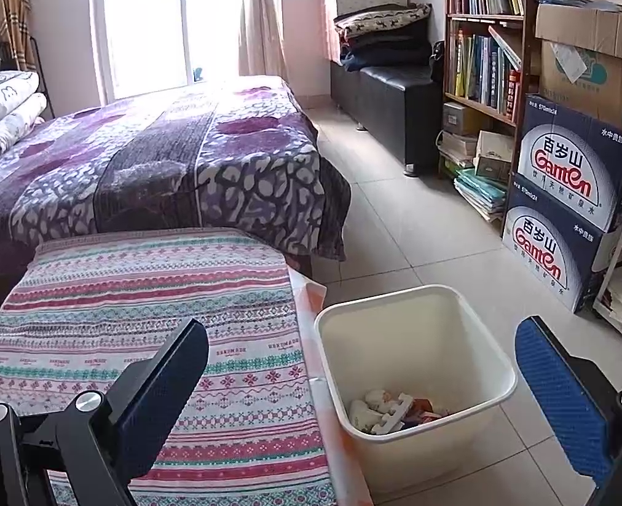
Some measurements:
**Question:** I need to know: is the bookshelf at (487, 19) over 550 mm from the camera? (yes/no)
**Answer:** yes

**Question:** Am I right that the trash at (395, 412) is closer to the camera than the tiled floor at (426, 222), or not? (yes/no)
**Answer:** yes

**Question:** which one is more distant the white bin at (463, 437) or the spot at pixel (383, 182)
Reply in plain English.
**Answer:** Between the white bin at (463, 437) and the spot at pixel (383, 182), the one lying at greater depth is the spot at pixel (383, 182).

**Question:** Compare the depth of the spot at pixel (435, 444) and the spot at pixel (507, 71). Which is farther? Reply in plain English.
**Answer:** Depth comparison of the spot at pixel (435, 444) and the spot at pixel (507, 71): the farther is the spot at pixel (507, 71).

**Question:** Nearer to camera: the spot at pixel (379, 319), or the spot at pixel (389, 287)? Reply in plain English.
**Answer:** Comparing how far the spot at pixel (379, 319) and the spot at pixel (389, 287) are from the camera, the nearer is the spot at pixel (379, 319).

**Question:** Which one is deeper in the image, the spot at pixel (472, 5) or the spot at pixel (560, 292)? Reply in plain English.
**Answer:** Of the two, the spot at pixel (560, 292) and the spot at pixel (472, 5), the farther is the spot at pixel (472, 5).

